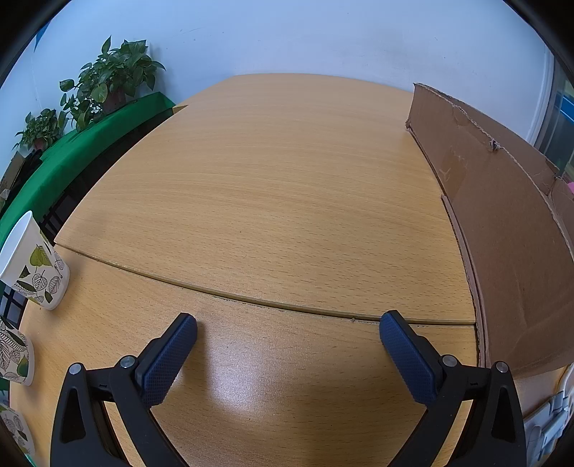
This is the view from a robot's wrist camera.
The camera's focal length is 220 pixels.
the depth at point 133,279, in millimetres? 128 mm
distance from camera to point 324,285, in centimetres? 13 cm
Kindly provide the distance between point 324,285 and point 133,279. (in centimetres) 13 cm
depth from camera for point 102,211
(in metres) 0.17 m
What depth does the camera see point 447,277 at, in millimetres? 125 mm
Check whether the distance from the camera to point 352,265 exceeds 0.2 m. nope
